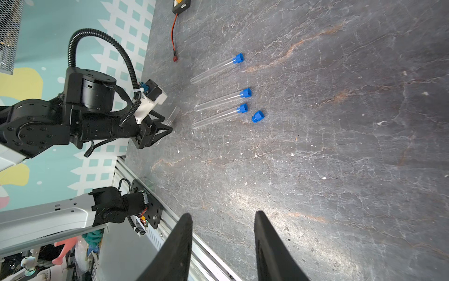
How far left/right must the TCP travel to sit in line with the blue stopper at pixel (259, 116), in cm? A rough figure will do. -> right: 7 centimeters
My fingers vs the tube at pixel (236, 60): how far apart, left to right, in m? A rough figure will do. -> right: 0.03 meters
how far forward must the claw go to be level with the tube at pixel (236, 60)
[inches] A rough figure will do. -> about 12 inches
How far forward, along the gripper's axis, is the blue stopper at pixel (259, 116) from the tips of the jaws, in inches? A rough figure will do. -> about 8 inches
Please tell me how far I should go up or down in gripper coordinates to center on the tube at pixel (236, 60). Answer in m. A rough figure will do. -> up: 0.07 meters
